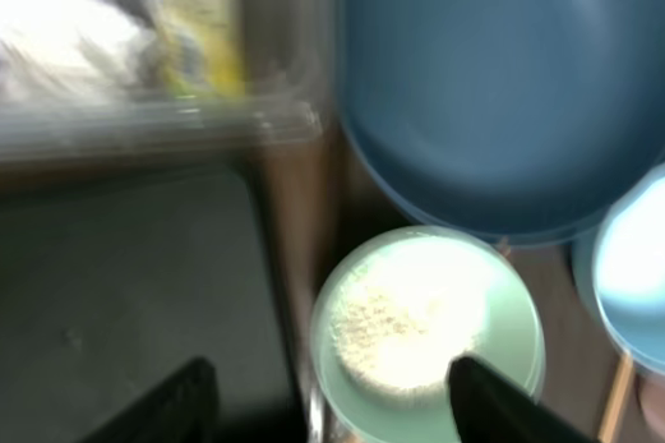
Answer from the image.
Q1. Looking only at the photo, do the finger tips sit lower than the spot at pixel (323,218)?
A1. Yes.

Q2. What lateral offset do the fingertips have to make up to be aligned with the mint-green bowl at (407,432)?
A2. Best guess: 46 millimetres right.

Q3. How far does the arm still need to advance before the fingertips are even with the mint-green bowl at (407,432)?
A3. 94 millimetres in the pointing direction.

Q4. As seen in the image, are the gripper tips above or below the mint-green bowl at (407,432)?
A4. The gripper tips appear above the mint-green bowl at (407,432) in the image.

